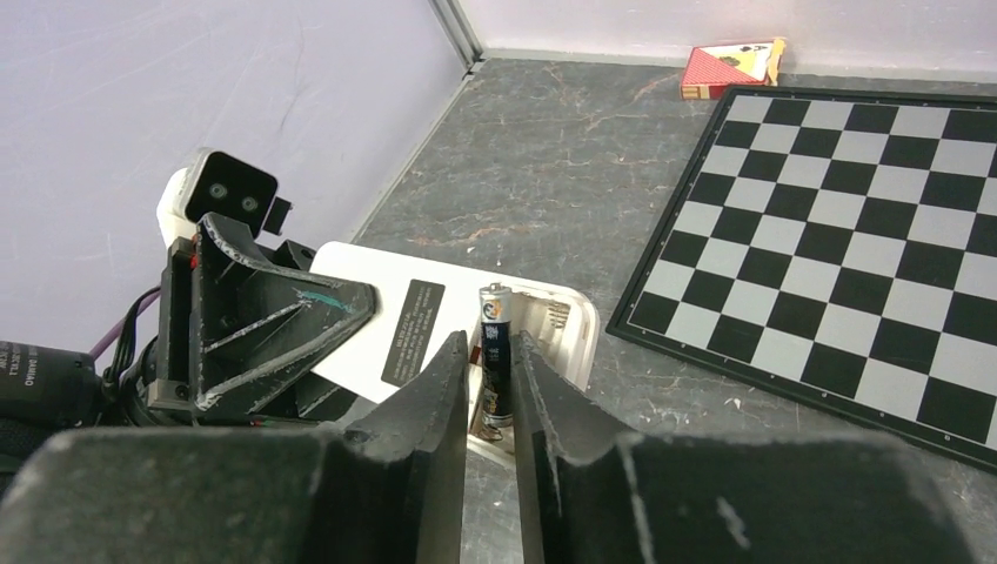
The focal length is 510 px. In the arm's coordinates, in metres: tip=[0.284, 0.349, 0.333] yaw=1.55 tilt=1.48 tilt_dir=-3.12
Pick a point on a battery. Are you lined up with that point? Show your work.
Battery: at (496, 294)
Spot straight below the gripper: (490, 340)
Error right in the image ≈ 0.009 m
Error up in the image ≈ 0.004 m
Image right, in the arm's axes = (cos(yaw), sin(yaw)) = (cos(1.55), sin(1.55)) = (0.021, 1.000)
Image up, in the arm's axes = (-sin(yaw), cos(yaw)) = (-1.000, 0.021)
Move = error right · image right + error up · image up = 0.009 · (0.021, 1.000) + 0.004 · (-1.000, 0.021) = (-0.004, 0.009) m
New position = tip + move = (0.284, 0.349) + (-0.004, 0.009) = (0.280, 0.358) m
Length of the move = √((-0.004)² + 0.009²) = 0.010 m
Lined up (within 0.02 m)? 0.010 < 0.02, so yes
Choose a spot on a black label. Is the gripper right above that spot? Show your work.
Black label: at (409, 343)
Spot straight below the gripper: (490, 340)
Error right in the image ≈ -0.033 m
Error up in the image ≈ 0.009 m
Image right, in the arm's axes = (cos(yaw), sin(yaw)) = (cos(1.55), sin(1.55)) = (0.021, 1.000)
Image up, in the arm's axes = (-sin(yaw), cos(yaw)) = (-1.000, 0.021)
Move = error right · image right + error up · image up = -0.033 · (0.021, 1.000) + 0.009 · (-1.000, 0.021) = (-0.010, -0.033) m
New position = tip + move = (0.284, 0.349) + (-0.010, -0.033) = (0.274, 0.316) m
Length of the move = √((-0.010)² + (-0.033)²) = 0.034 m
Lined up (within 0.02 m)? 0.034 ≥ 0.02, so no
